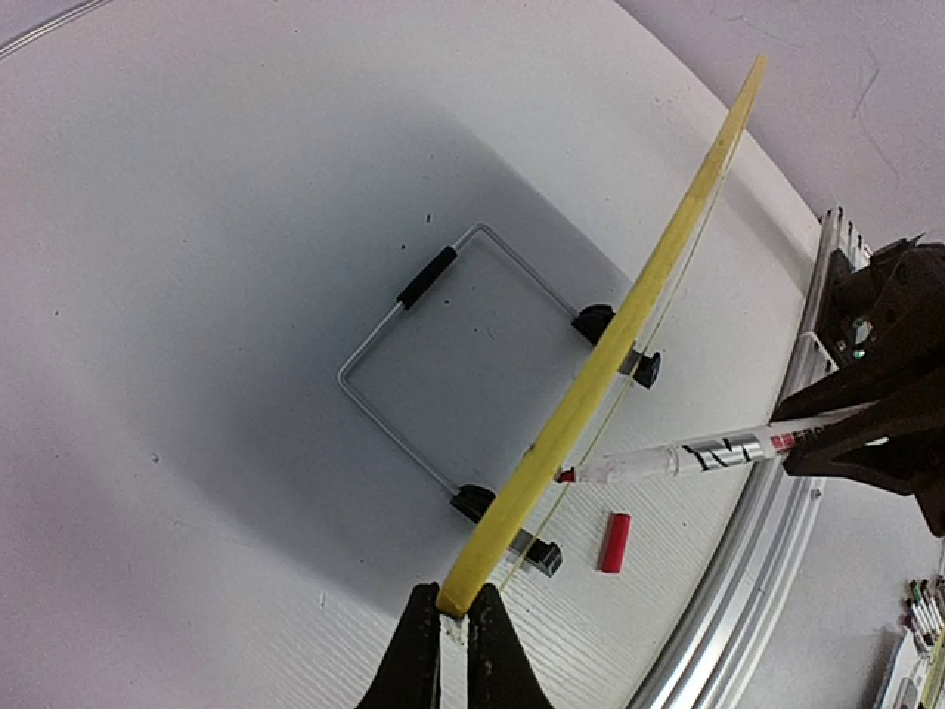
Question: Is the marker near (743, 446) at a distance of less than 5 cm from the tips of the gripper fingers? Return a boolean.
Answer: False

